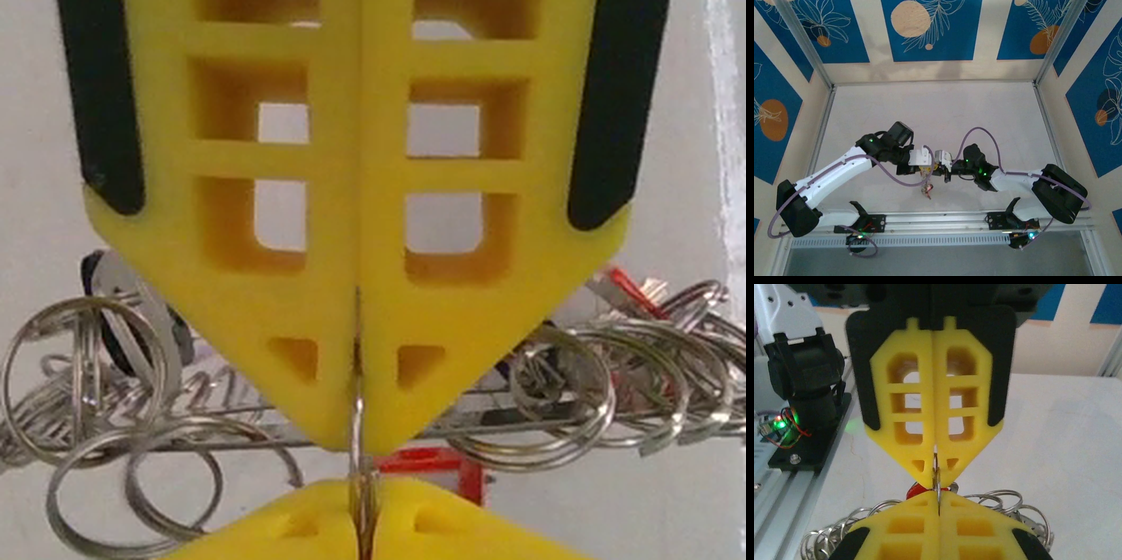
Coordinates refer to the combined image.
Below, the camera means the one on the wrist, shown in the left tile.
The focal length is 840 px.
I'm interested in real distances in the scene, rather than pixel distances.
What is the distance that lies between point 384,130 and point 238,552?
0.040m

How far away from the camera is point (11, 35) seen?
0.272 metres

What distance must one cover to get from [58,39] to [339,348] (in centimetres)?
23.0

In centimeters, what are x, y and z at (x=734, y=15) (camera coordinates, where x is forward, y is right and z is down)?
(25.2, 11.2, -8.1)

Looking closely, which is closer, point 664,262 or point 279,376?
point 279,376

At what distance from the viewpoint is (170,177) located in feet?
0.251

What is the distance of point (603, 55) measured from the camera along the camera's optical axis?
0.070 m

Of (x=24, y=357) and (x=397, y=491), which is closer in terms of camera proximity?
(x=397, y=491)

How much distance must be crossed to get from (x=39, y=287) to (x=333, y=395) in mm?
210

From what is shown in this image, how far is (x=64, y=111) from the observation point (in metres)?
0.269

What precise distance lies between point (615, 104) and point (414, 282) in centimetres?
2.5

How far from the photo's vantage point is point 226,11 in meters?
0.077

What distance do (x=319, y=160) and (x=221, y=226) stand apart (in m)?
0.014

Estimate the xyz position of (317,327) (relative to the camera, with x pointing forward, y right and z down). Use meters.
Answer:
(0.083, -0.006, 0.005)

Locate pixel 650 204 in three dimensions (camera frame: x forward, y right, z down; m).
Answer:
(0.253, 0.084, -0.023)

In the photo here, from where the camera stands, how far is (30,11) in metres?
0.271

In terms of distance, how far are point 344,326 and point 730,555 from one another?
210mm

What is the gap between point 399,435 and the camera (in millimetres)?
88

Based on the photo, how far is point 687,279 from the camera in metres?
0.251

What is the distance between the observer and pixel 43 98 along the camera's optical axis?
10.62 inches

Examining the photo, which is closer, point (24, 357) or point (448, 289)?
point (448, 289)
